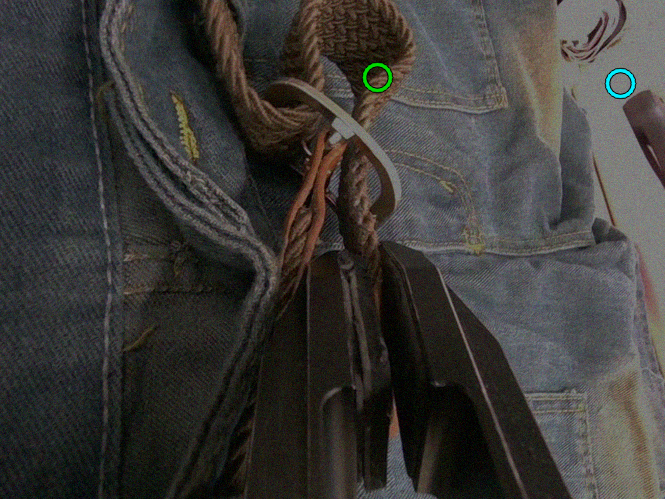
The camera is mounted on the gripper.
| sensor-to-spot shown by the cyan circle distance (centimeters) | 51.4 |
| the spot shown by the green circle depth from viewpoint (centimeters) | 10.5 |
